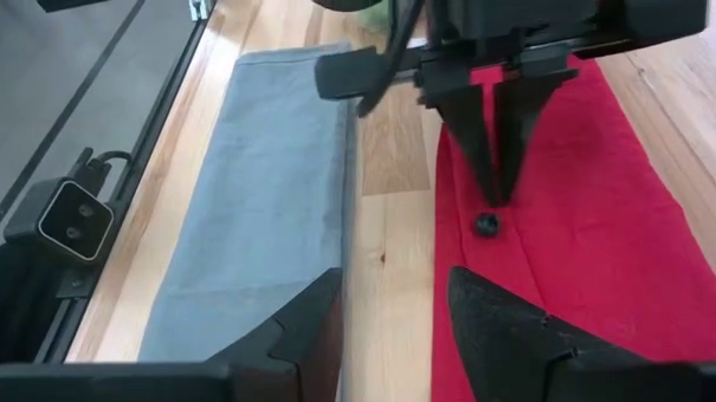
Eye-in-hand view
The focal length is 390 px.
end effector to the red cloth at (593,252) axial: 8.9 cm
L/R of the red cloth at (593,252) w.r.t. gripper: right
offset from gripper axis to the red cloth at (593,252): 11.4 cm right; 3.5 cm down
